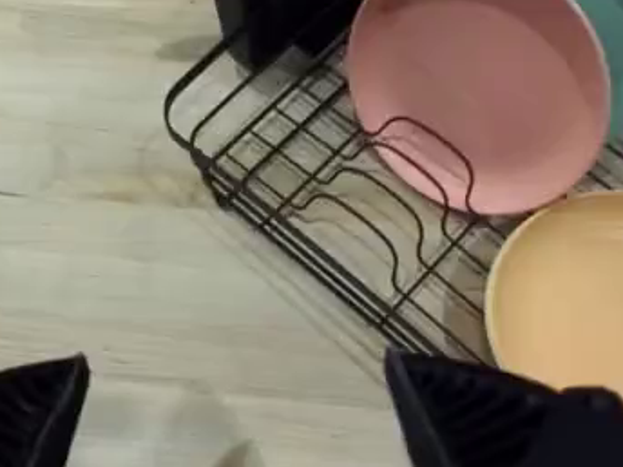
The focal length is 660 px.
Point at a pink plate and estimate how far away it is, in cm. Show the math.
Pixel: (475, 60)
Opposite edges: (355, 101), (607, 101)
Size in pixels = 607 - 355 = 252 px
Actual size: about 16.5 cm
Depth = focal length * actual size / size in pixels = 660 * 16.5 / 252 = 43.2 cm
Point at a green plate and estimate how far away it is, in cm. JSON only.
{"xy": [620, 19], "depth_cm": 36.8}
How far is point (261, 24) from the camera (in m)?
0.45
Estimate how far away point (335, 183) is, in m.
0.50
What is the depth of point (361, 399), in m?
0.45
